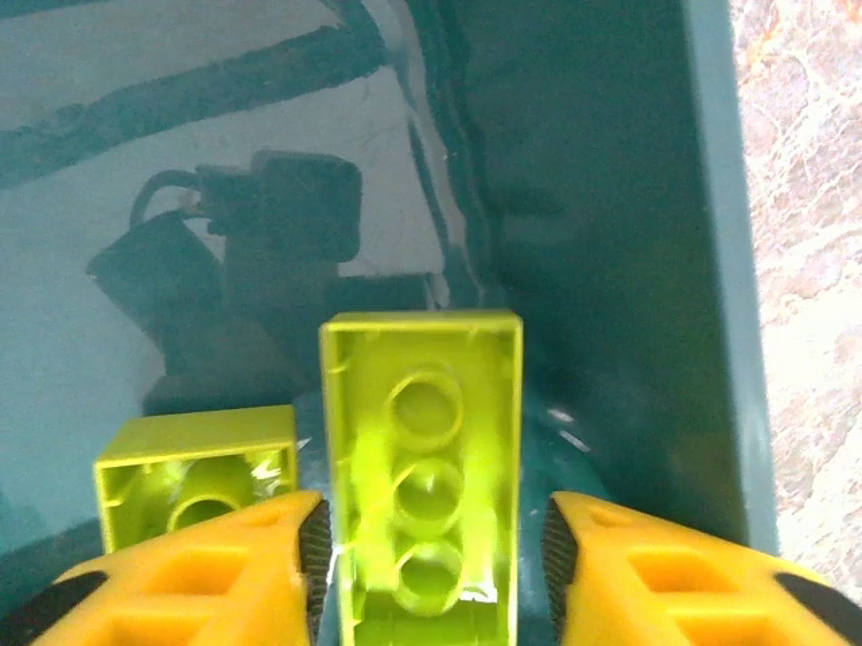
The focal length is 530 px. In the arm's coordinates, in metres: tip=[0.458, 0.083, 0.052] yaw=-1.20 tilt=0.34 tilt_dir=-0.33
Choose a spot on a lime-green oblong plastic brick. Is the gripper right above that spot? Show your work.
Lime-green oblong plastic brick: at (441, 521)
Going straight down, the gripper lands at: (438, 516)
Error right in the picture ~ -0.001 m
Error up in the picture ~ 0.001 m
Picture right, in the arm's axes = (cos(yaw), sin(yaw)) = (cos(-1.20), sin(-1.20)) = (0.362, -0.932)
Picture up, in the arm's axes = (-sin(yaw), cos(yaw)) = (0.932, 0.362)
Move = error right * picture right + error up * picture up = -0.001 * (0.362, -0.932) + 0.001 * (0.932, 0.362) = (0.001, 0.001) m
Target = tip + move = (0.458, 0.083) + (0.001, 0.001) = (0.459, 0.084) m
Distance to move = sqrt(0.001**2 + 0.001**2) = 0.001 m
Lined up (within 0.02 m)? 0.001 < 0.02, so yes
